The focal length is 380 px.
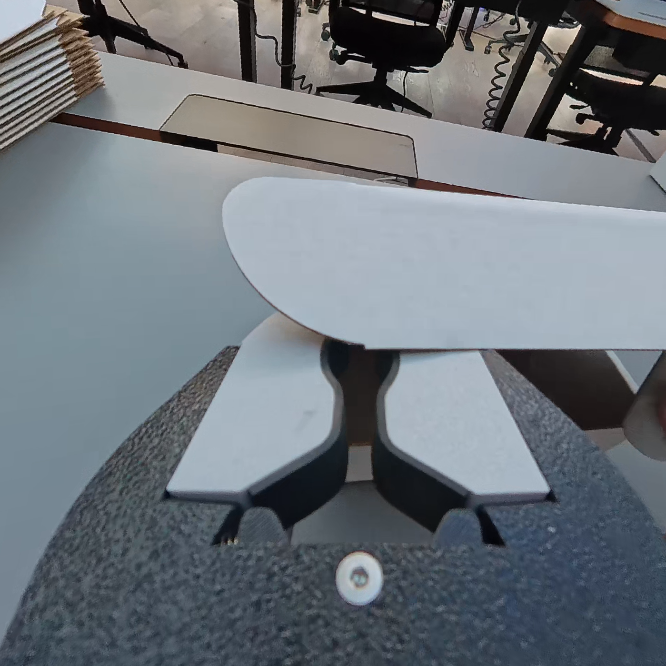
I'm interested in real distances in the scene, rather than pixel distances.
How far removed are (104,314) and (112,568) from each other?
0.212 metres

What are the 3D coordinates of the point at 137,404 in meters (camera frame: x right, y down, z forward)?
(-0.098, 0.035, 0.206)

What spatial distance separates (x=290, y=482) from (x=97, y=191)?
0.321 meters

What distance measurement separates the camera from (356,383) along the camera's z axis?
0.679 feet

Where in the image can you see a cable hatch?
(291, 136)

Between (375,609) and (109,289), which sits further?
(109,289)

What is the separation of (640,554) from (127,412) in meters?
0.209

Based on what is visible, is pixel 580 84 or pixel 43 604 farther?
pixel 580 84

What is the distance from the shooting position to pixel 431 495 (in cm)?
6.7

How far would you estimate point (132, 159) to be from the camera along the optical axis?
0.335m

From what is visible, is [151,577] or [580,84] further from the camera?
[580,84]

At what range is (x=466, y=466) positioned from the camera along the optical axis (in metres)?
0.066

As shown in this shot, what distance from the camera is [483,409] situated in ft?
0.249

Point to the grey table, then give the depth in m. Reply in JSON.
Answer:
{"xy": [54, 304], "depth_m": 0.238}

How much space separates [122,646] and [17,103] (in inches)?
16.23

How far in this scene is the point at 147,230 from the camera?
0.285m

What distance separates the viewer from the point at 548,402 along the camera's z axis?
0.253ft

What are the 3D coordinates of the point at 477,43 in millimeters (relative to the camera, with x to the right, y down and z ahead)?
(1370, -2723, 3367)

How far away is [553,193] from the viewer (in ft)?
1.315
